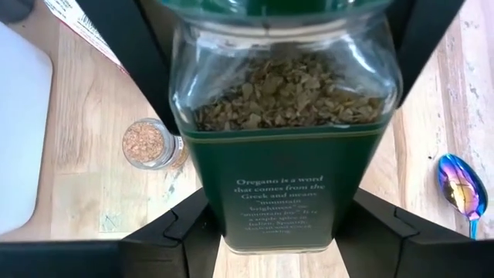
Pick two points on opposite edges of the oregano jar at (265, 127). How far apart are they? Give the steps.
Physical span: about 4.3 cm
Edges: (178, 127), (386, 127)
Span in pixels = 386 - 178 = 208 px
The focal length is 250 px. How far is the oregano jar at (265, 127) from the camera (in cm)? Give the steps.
Depth = focal length * physical span / span in pixels = 250 * 4.3 / 208 = 5.2 cm
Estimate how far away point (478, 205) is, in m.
0.205
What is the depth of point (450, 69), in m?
0.233
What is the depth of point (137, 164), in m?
0.182
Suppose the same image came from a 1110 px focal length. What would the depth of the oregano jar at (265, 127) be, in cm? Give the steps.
Depth = focal length * physical span / span in pixels = 1110 * 4.3 / 208 = 22.9 cm
